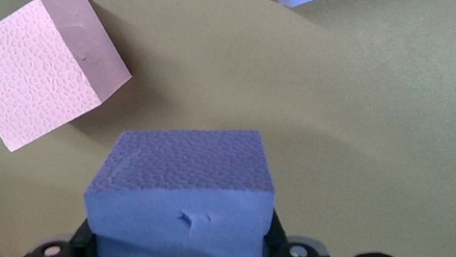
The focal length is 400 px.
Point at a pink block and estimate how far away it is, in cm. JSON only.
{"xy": [47, 63], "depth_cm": 20.1}
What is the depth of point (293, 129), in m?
0.27
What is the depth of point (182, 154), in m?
0.14
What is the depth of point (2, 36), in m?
0.20
